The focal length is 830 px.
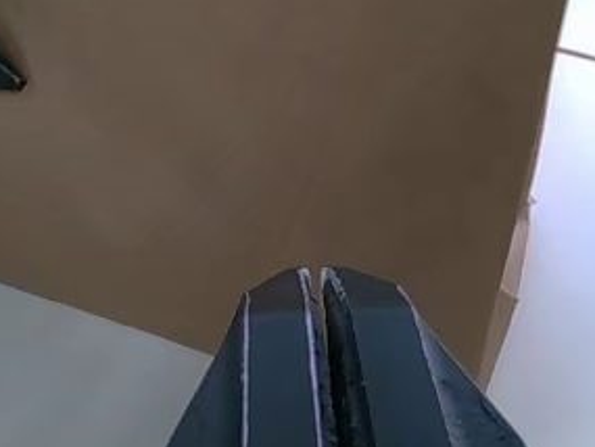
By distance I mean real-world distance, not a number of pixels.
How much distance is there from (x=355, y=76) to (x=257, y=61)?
26 millimetres

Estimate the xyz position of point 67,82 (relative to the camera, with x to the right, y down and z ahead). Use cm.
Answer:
(-6.7, -4.1, 23.6)

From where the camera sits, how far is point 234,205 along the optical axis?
230 millimetres

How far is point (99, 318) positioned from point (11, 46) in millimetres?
97

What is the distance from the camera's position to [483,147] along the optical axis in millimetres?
192

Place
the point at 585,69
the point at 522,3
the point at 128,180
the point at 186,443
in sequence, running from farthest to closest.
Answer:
the point at 585,69 → the point at 128,180 → the point at 522,3 → the point at 186,443

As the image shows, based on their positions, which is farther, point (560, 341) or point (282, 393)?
point (560, 341)

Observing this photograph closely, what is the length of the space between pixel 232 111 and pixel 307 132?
0.072 ft

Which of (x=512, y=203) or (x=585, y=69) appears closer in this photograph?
(x=512, y=203)

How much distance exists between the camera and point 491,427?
0.226 ft

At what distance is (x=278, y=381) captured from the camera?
0.07m

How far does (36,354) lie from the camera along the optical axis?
0.900ft

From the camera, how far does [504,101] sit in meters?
0.19

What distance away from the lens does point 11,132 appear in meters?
0.25

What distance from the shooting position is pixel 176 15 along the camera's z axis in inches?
8.31

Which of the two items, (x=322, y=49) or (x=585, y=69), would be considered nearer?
(x=322, y=49)

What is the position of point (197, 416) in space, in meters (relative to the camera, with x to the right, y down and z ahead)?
(-0.009, 0.017, 0.071)

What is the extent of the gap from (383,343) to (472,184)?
128 millimetres

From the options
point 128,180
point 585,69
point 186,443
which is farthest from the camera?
point 585,69

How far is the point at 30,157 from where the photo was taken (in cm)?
25.6

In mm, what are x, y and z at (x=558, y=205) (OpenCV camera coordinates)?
(97, -7, 311)
